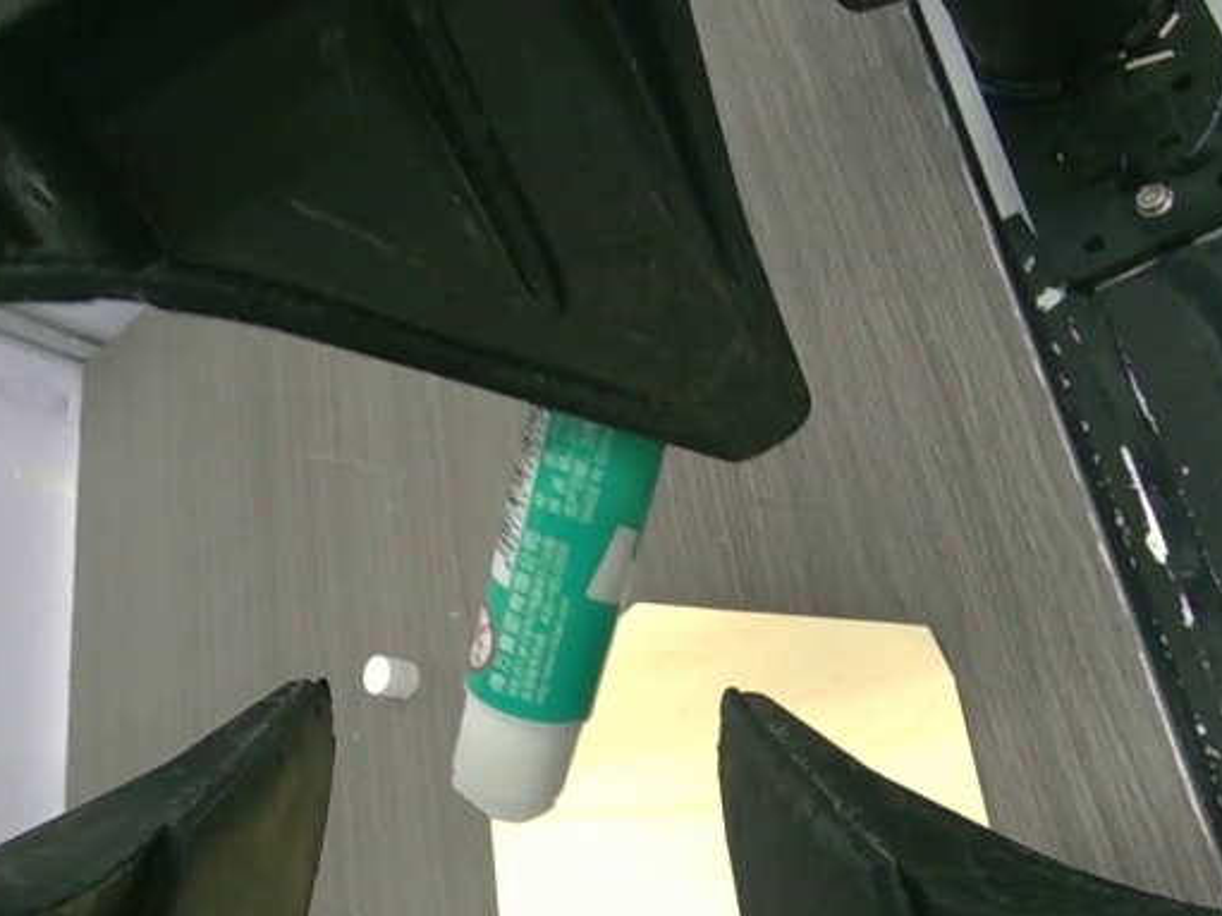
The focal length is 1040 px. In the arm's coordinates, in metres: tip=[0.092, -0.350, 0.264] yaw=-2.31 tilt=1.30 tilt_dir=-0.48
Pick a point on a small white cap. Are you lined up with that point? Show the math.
Small white cap: pixel (515, 752)
Going straight down, the gripper lands at: (522, 704)
Error right in the picture ≈ 0.000 m
Error up in the picture ≈ -0.006 m
Picture right, in the arm's axes = (cos(yaw), sin(yaw)) = (cos(-2.31), sin(-2.31)) = (-0.674, -0.739)
Picture up, in the arm's axes = (-sin(yaw), cos(yaw)) = (0.739, -0.674)
Move = error right * picture right + error up * picture up = 0.000 * (-0.674, -0.739) + (-0.006) * (0.739, -0.674) = (-0.004, 0.004) m
New position = tip + move = (0.092, -0.350) + (-0.004, 0.004) = (0.088, -0.346) m
Length of the move = sqrt((-0.004)^2 + 0.004^2) = 0.006 m
Lined up (within 0.02 m)? 0.006 < 0.02, so yes
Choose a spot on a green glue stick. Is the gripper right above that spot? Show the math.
Green glue stick: pixel (587, 477)
Going straight down, the gripper lands at: (522, 704)
Error right in the picture ≈ 0.024 m
Error up in the picture ≈ 0.024 m
Picture right, in the arm's axes = (cos(yaw), sin(yaw)) = (cos(-2.31), sin(-2.31)) = (-0.674, -0.739)
Picture up, in the arm's axes = (-sin(yaw), cos(yaw)) = (0.739, -0.674)
Move = error right * picture right + error up * picture up = 0.024 * (-0.674, -0.739) + 0.024 * (0.739, -0.674) = (0.002, -0.034) m
New position = tip + move = (0.092, -0.350) + (0.002, -0.034) = (0.094, -0.384) m
Length of the move = sqrt(0.002^2 + (-0.034)^2) = 0.034 m
Lined up (within 0.02 m)? 0.034 >= 0.02, so no
